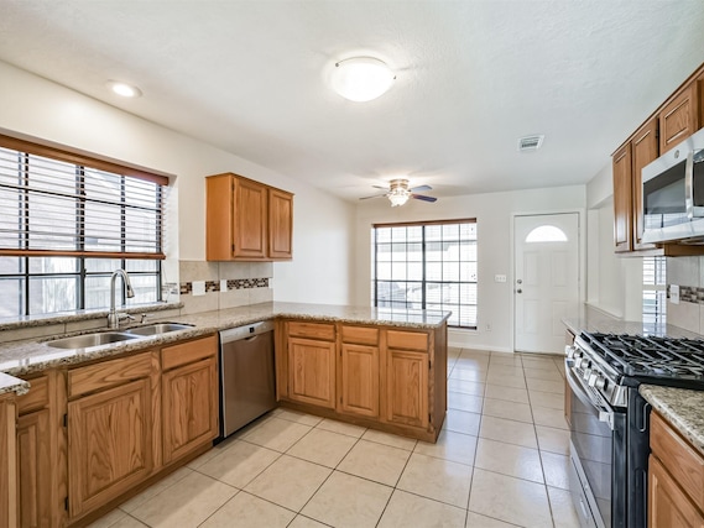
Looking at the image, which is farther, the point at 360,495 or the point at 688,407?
the point at 360,495

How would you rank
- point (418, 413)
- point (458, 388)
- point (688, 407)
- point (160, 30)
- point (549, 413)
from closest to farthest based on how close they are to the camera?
point (688, 407) → point (160, 30) → point (418, 413) → point (549, 413) → point (458, 388)

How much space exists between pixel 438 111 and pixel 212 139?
77.8 inches

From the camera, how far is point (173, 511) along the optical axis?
177 cm

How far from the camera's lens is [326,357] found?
9.22 ft

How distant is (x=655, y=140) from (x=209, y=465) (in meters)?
3.41

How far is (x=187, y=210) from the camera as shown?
2905 millimetres

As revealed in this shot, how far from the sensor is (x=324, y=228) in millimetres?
5051

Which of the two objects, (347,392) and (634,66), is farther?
(347,392)

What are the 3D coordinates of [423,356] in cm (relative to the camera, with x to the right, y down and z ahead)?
(53, 69, 247)

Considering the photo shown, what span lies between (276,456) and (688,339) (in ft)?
8.55

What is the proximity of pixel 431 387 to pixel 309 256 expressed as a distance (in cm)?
274

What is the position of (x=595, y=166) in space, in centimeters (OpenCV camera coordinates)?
(273, -110, 376)

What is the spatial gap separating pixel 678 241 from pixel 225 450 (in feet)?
10.1

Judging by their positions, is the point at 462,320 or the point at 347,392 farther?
the point at 462,320

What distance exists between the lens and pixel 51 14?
58.4 inches

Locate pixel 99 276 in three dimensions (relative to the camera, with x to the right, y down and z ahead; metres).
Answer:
(-1.91, 0.09, 2.44)

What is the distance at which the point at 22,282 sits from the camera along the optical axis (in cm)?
204

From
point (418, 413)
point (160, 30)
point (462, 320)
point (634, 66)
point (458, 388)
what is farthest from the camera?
point (462, 320)

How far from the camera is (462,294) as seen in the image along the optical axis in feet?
17.7

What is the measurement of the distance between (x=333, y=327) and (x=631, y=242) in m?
2.17

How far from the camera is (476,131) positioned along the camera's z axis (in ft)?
9.19

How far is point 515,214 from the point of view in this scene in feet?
16.2
